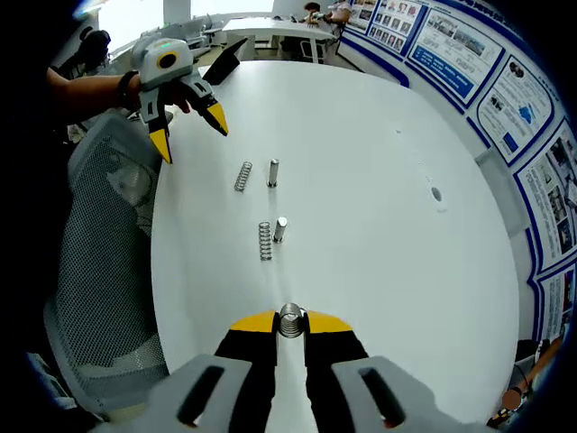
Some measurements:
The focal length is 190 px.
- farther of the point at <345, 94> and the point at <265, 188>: The point at <345, 94>
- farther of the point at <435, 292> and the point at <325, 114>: The point at <325, 114>
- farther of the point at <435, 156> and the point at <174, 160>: The point at <435, 156>
